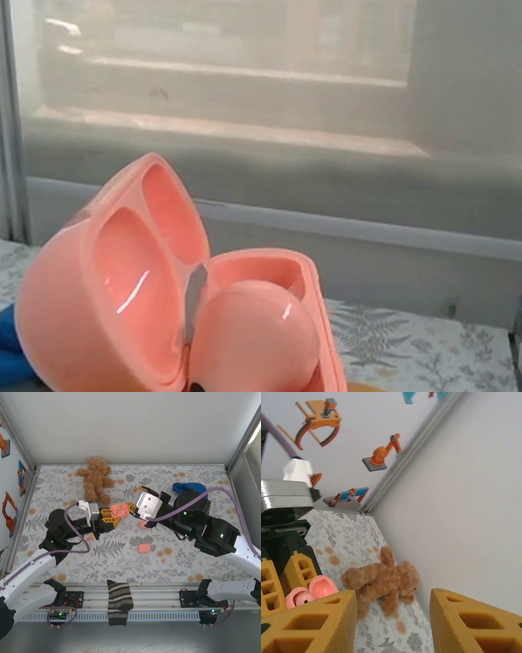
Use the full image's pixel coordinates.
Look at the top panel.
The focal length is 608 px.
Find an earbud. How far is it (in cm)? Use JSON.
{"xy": [258, 338], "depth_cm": 6.7}
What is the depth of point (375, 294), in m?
0.869
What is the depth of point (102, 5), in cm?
83.1
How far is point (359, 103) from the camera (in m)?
0.792
